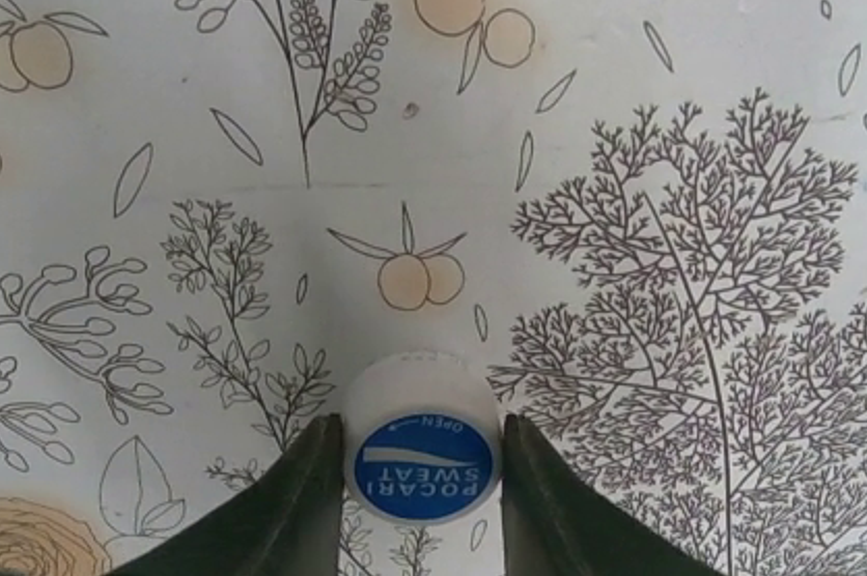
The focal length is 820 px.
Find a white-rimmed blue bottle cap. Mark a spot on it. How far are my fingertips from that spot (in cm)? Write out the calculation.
Where the fingertips would meet: at (424, 433), depth: about 14.9 cm
White-rimmed blue bottle cap: at (420, 413), depth: about 13.2 cm
Forward = object depth - fingertip depth = 13.2 - 14.9 = -1.7 cm
Right of the fingertips: about -0.1 cm
Down from the fingertips: about -0.5 cm
Distance = sqrt(forward^2 + right^2 + down^2) = sqrt((-1.7)^2 + (-0.1)^2 + (-0.5)^2) = 1.8 cm
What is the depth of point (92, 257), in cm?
13.4
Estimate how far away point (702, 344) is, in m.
0.154
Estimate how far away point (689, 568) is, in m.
0.080
